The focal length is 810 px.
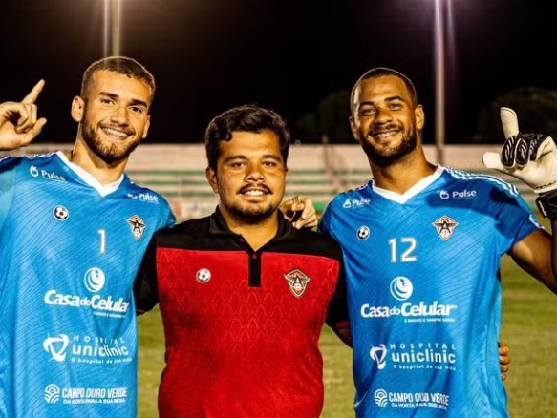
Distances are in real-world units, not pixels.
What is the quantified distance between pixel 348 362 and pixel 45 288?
6146 mm

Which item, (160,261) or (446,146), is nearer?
(160,261)

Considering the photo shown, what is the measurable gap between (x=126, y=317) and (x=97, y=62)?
109cm

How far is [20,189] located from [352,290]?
1349 millimetres

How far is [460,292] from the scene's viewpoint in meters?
3.16

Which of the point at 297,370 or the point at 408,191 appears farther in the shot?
the point at 408,191

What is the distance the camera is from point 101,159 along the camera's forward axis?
124 inches

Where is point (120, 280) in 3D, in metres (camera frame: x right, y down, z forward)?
(-0.58, 0.26, 2.96)

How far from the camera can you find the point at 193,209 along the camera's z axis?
97.0 ft

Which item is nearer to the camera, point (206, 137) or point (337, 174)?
point (206, 137)

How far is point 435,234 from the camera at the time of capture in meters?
3.25

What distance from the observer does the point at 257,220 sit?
9.92 feet

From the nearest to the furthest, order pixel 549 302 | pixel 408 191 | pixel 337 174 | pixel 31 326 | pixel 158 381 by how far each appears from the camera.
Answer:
pixel 31 326 < pixel 408 191 < pixel 158 381 < pixel 549 302 < pixel 337 174

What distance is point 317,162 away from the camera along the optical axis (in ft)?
134

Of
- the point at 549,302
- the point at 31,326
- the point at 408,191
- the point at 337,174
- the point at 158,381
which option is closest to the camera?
the point at 31,326

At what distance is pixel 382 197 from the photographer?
339 cm

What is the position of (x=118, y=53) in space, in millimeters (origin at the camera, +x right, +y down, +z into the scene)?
(-3196, -3106, 16118)

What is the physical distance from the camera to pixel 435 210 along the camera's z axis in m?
3.31

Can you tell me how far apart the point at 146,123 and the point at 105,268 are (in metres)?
0.69

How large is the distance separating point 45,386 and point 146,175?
3530 centimetres

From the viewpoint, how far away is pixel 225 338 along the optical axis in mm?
2814

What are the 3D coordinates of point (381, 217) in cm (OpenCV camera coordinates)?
(42, 3, 332)

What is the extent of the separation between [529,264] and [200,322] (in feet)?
4.48
